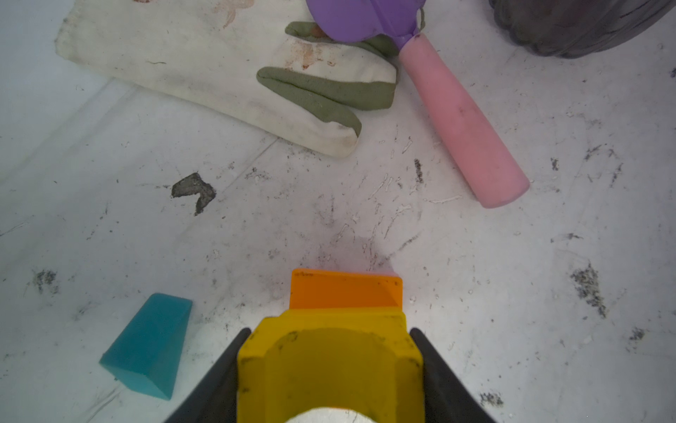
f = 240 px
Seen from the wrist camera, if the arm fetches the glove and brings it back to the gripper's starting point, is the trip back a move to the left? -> No
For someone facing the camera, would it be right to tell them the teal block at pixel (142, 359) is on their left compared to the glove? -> No
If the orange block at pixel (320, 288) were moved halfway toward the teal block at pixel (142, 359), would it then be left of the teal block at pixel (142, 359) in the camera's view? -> No
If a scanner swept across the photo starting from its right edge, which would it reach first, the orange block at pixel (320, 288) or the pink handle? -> The pink handle
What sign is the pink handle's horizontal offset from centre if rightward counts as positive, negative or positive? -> Positive
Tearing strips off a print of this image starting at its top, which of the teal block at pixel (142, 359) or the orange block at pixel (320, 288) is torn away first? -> The orange block
